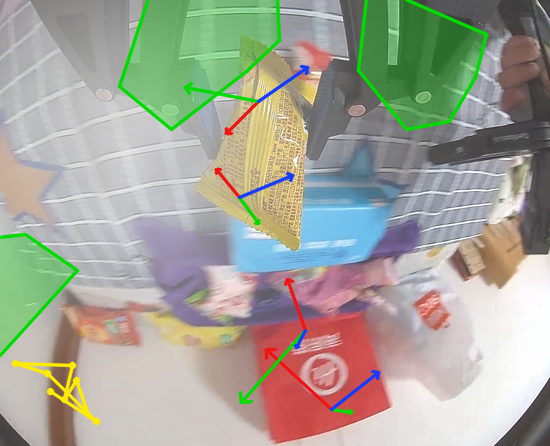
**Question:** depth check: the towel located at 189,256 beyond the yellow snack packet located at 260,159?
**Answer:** Yes

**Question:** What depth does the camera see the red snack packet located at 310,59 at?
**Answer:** 12.9 centimetres

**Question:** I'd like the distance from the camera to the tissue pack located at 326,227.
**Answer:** 20.3 centimetres

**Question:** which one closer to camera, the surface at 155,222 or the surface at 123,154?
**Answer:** The surface at 123,154

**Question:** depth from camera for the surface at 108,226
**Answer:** 22.2 centimetres

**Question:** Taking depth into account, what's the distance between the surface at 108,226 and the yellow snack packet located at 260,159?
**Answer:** 23.6 centimetres

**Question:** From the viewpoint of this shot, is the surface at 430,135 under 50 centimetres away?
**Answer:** Yes

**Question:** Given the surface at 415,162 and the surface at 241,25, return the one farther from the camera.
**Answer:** The surface at 415,162

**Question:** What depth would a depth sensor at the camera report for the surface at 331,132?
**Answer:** 9.1 centimetres

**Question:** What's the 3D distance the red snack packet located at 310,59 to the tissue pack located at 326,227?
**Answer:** 14.0 centimetres

